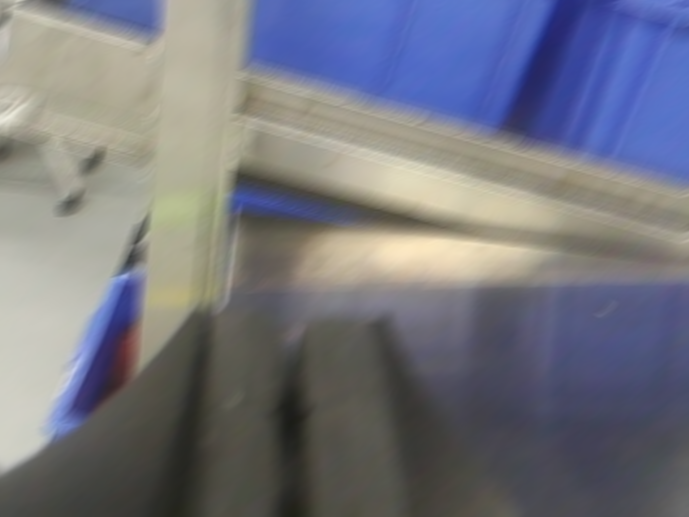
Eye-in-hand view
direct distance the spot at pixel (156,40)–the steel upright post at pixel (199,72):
5cm.
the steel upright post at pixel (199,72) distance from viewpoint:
63cm.
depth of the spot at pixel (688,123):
70cm.
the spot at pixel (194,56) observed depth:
63cm.
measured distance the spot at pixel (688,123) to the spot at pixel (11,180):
322cm.
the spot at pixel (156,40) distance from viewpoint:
64cm.
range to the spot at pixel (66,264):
279cm.
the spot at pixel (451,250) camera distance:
65cm.
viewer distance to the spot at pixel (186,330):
11cm.
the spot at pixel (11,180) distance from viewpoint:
338cm.
